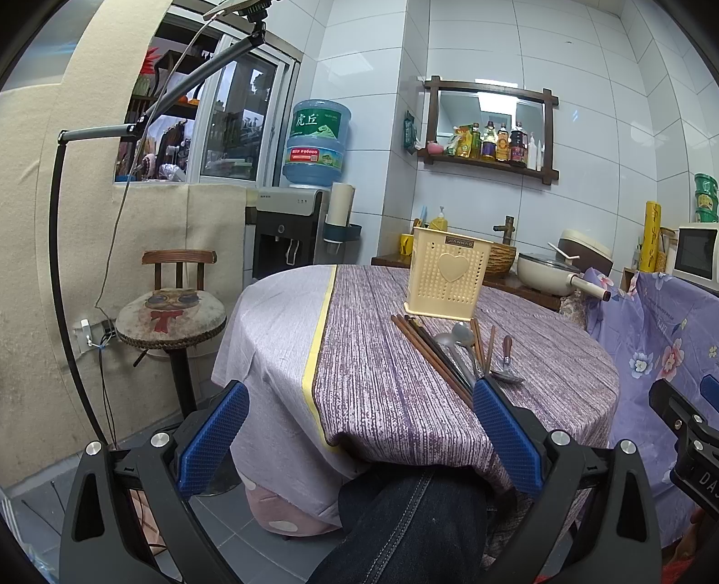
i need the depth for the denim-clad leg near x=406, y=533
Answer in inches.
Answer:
6.6
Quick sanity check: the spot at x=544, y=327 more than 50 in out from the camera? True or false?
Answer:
False
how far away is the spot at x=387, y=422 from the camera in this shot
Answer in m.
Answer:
0.215
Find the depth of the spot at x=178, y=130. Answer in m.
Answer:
0.845
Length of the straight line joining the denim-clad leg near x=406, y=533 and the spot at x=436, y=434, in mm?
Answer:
96
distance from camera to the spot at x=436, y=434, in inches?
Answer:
8.0
